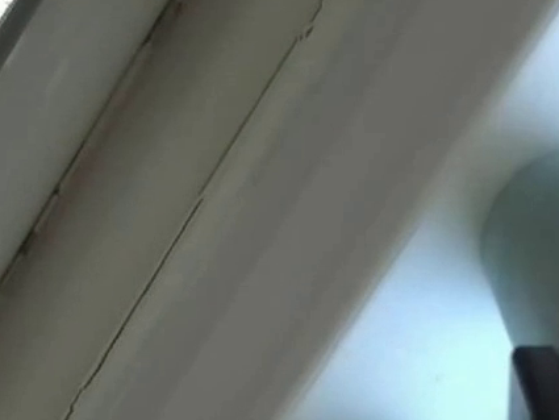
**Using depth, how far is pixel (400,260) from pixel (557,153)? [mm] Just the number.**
54

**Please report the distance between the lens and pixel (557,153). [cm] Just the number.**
27.2

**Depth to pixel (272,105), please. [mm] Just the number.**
423

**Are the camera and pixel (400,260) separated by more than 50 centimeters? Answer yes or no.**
No

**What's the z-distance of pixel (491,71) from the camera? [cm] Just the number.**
27.2

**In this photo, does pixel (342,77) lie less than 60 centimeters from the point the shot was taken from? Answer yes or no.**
Yes

